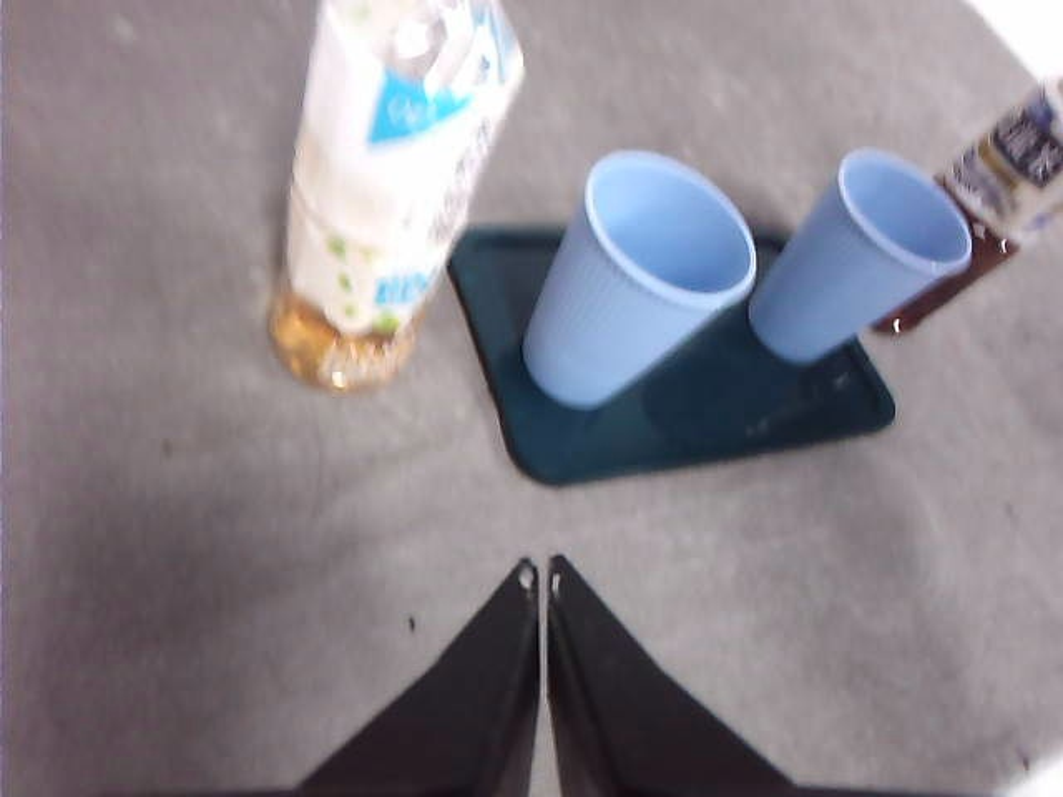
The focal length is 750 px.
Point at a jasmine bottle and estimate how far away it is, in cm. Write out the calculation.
Position in the image: (391, 185)
Opposite edges: (293, 174), (469, 205)
Size in pixels = √((469 - 293)² + (205 - 174)²) = 179 px
True size ≈ 6.2 cm
Depth = focal length · true size / size in pixels = 750 · 6.2 / 179 = 26.0 cm
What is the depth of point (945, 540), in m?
0.446
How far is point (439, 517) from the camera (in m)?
0.336
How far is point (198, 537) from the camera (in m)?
0.295
